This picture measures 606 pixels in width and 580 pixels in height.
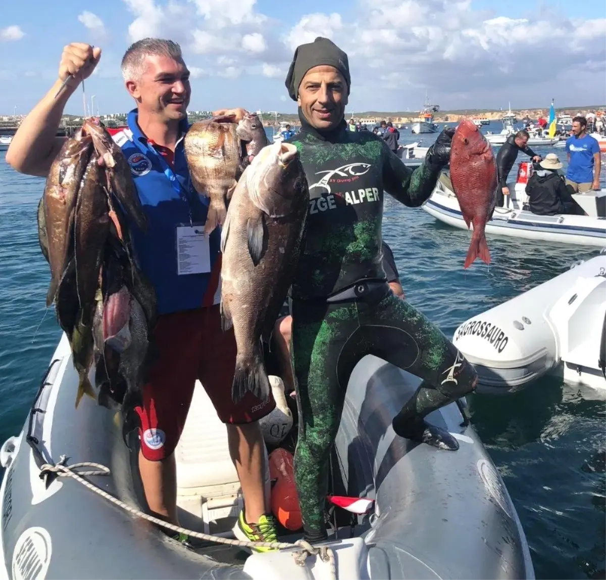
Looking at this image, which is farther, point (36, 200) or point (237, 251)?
point (36, 200)

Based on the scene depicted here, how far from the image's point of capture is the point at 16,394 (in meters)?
7.00

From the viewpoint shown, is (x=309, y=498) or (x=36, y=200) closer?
(x=309, y=498)

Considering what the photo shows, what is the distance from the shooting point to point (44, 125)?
7.87ft

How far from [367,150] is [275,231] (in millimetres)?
862

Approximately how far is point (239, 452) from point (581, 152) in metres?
13.1

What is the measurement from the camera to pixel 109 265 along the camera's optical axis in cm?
258

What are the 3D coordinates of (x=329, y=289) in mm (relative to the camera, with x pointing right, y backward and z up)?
(140, -2992, 3)

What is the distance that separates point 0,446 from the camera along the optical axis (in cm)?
570

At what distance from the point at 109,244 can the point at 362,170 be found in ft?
4.52

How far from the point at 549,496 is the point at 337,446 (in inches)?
82.0

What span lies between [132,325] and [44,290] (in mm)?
9801

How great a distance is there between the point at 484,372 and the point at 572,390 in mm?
1129

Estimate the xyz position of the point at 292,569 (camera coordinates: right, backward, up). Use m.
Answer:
(-0.04, -2.21, -1.11)

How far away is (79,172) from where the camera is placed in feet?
7.55

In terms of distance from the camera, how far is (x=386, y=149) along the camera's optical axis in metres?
3.20

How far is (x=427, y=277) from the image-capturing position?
1229cm

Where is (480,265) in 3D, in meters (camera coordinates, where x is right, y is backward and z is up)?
(3.99, -12.49, 0.56)

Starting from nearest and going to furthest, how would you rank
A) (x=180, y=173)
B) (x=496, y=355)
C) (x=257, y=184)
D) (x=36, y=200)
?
(x=257, y=184)
(x=180, y=173)
(x=496, y=355)
(x=36, y=200)

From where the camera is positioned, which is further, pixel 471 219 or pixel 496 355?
pixel 496 355

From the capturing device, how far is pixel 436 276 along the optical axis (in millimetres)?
12266

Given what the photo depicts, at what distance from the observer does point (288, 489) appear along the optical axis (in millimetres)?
3744

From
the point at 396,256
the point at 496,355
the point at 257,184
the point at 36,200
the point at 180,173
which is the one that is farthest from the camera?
the point at 36,200
